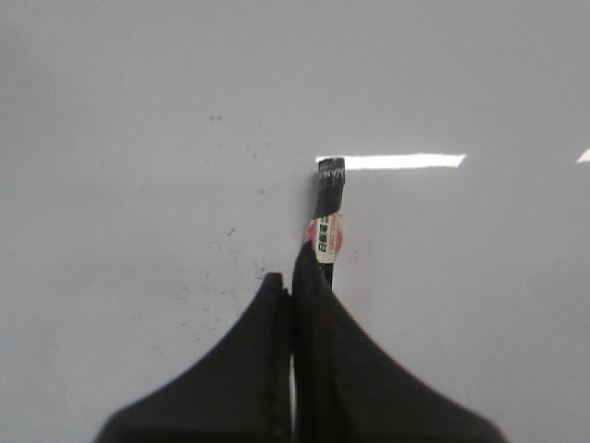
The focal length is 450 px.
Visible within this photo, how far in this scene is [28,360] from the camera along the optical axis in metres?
0.37

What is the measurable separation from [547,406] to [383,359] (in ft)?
1.27

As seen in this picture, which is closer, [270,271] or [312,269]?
[312,269]

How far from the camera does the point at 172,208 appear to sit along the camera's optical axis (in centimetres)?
36.2

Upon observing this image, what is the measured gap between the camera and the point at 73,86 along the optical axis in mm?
354

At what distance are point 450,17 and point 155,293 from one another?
319 mm

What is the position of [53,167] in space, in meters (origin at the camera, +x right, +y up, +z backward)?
(-0.190, 0.026, -0.358)

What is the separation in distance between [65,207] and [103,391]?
15.3 cm

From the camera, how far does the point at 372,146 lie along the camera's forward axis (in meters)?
0.36

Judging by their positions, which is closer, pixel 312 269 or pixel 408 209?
pixel 312 269

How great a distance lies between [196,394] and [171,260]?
1.027ft

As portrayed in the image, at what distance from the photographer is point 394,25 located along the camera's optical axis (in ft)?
1.17

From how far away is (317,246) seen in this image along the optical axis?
0.34 meters

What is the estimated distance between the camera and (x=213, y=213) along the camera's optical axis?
363mm

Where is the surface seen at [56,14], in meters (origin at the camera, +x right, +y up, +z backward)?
(-0.184, 0.143, -0.350)

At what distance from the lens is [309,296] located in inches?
4.00

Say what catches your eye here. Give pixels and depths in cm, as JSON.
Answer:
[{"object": "whiteboard", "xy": [120, 121], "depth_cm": 35.7}, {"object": "marker", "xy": [326, 222], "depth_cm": 34.0}]
